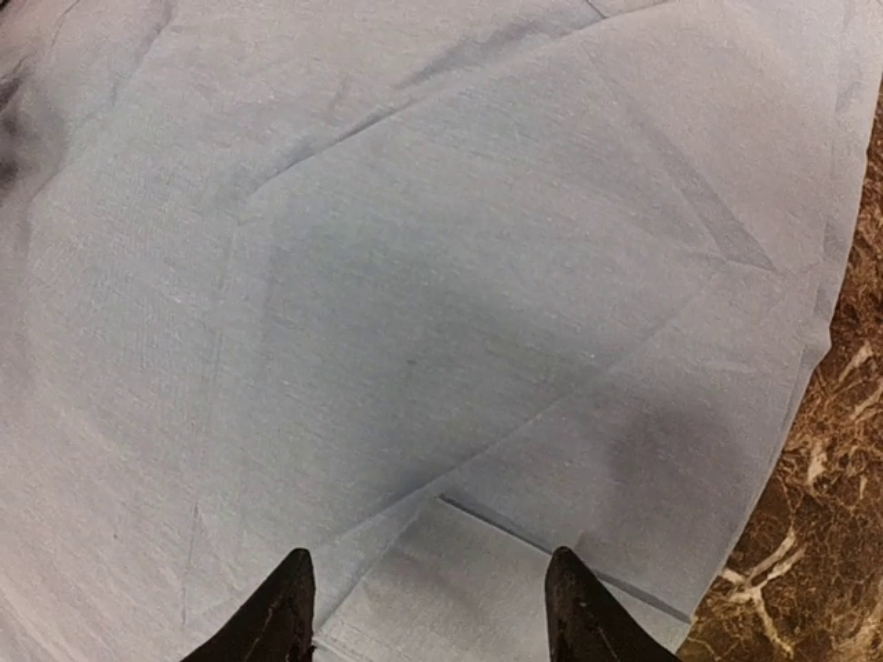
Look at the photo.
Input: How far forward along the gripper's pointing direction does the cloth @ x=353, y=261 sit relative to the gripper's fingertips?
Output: About 0.062 meters, forward only.
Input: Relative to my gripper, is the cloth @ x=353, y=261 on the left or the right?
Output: For the cloth @ x=353, y=261, it's left.
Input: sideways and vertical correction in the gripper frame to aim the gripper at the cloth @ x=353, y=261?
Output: It's 0.021 meters left and 0.049 meters up.
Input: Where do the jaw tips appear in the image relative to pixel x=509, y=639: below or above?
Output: In the image, the jaw tips are above pixel x=509, y=639.
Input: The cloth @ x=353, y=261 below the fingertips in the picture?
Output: No.
